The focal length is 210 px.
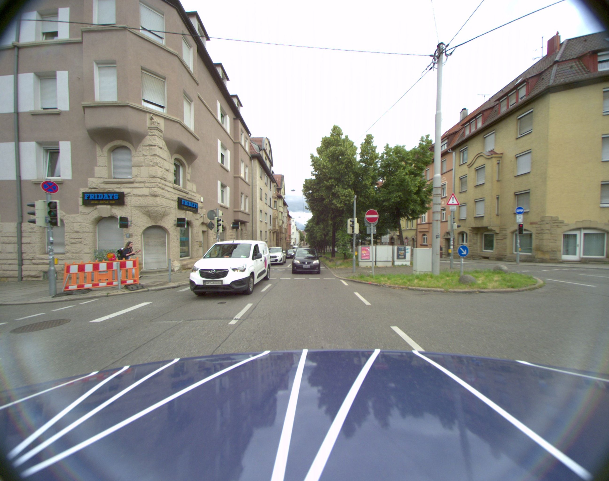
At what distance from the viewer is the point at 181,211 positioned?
11754mm

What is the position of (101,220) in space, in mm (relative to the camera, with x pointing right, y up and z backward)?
(-9661, 1071, -10108)

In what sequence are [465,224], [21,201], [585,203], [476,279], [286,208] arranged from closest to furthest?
[476,279] → [21,201] → [585,203] → [465,224] → [286,208]

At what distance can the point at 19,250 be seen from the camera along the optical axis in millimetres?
10100

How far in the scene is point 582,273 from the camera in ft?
35.6

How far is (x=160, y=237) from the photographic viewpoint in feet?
35.5

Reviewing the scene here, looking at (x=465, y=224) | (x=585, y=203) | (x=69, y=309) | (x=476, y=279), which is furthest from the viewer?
(x=465, y=224)

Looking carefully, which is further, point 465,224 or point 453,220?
point 453,220

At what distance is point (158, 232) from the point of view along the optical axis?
10738mm

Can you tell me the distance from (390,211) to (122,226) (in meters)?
17.4

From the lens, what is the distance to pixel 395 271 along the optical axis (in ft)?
44.2

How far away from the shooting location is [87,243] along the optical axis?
33.0ft

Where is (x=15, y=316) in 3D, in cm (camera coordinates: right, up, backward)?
(-797, -201, -587)

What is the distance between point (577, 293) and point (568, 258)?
14.3m

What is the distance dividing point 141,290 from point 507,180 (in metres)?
27.7

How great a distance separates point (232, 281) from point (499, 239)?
81.2ft

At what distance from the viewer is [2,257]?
10256 mm

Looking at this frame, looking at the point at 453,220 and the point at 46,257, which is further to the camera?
the point at 453,220

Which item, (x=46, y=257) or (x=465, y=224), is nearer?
(x=46, y=257)

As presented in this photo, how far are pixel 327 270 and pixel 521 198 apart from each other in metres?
18.0

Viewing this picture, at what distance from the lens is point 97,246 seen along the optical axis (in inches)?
406

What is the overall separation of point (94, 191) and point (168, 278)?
521 cm

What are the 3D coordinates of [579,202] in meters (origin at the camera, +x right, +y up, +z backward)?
(19.76, 2.92, -15.44)
